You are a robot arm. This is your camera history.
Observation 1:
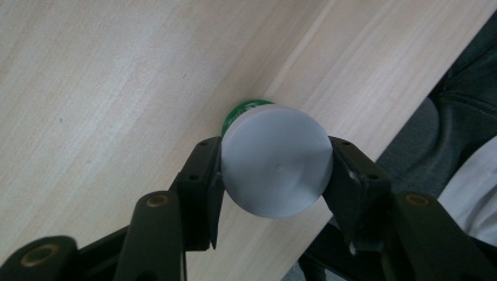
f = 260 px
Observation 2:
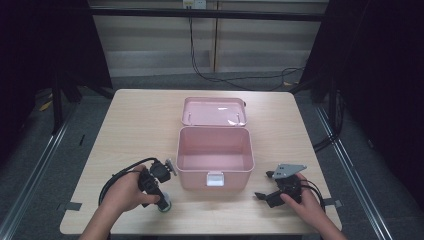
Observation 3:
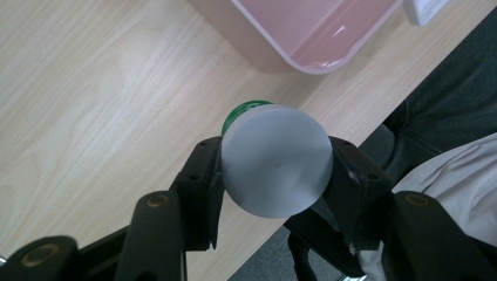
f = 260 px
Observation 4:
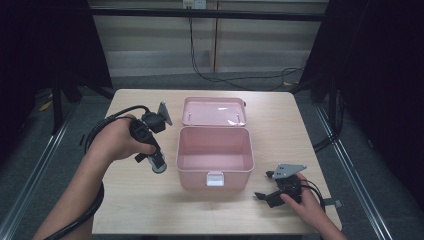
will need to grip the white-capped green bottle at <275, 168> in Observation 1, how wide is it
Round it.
4 centimeters

